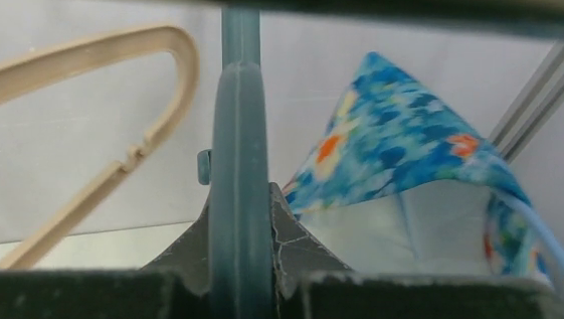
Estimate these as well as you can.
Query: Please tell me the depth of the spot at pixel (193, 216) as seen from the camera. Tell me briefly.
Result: Close to 61.4 cm.
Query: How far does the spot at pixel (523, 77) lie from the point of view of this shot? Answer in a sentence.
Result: Its depth is about 47.6 cm.
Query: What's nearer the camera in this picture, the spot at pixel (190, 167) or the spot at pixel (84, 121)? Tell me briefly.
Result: the spot at pixel (84, 121)
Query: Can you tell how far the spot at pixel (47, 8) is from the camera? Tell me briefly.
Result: 32.2 cm from the camera.
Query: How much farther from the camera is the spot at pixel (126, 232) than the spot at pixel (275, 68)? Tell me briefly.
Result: Estimated 19.5 cm.
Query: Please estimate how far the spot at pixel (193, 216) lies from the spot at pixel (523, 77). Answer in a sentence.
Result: It comes to 44.1 cm.
